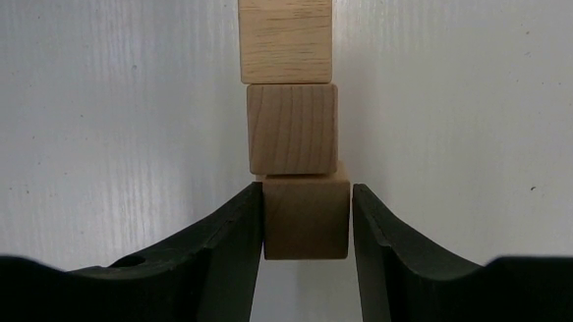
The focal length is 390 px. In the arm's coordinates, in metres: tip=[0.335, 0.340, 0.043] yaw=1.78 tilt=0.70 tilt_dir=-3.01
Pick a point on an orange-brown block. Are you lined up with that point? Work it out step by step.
Orange-brown block: pixel (307, 208)
Where the gripper would land if it went straight down: (308, 191)
Gap right in the image ≈ -0.001 m
Gap up in the image ≈ 0.000 m
Image right, in the arm's axes = (cos(yaw), sin(yaw)) = (cos(1.78), sin(1.78)) = (-0.208, 0.978)
Image up, in the arm's axes = (-sin(yaw), cos(yaw)) = (-0.978, -0.208)
Move = gap right × image right + gap up × image up = -0.001 × (-0.208, 0.978) + 0.000 × (-0.978, -0.208) = (0.000, -0.001) m
New position = tip + move = (0.335, 0.340) + (0.000, -0.001) = (0.335, 0.339) m
Distance to move = √(0.000² + (-0.001)²) = 0.001 m
Lined up (within 0.02 m)? 0.001 < 0.02, so yes
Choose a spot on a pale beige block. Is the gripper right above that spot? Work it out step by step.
Pale beige block: pixel (285, 23)
Where the gripper would land if it went straight down: (308, 191)
Gap right in the image ≈ -0.008 m
Gap up in the image ≈ 0.061 m
Image right, in the arm's axes = (cos(yaw), sin(yaw)) = (cos(1.78), sin(1.78)) = (-0.208, 0.978)
Image up, in the arm's axes = (-sin(yaw), cos(yaw)) = (-0.978, -0.208)
Move = gap right × image right + gap up × image up = -0.008 × (-0.208, 0.978) + 0.061 × (-0.978, -0.208) = (-0.058, -0.021) m
New position = tip + move = (0.335, 0.340) + (-0.058, -0.021) = (0.277, 0.319) m
Distance to move = √((-0.058)² + (-0.021)²) = 0.062 m
Lined up (within 0.02 m)? 0.062 ≥ 0.02, so no
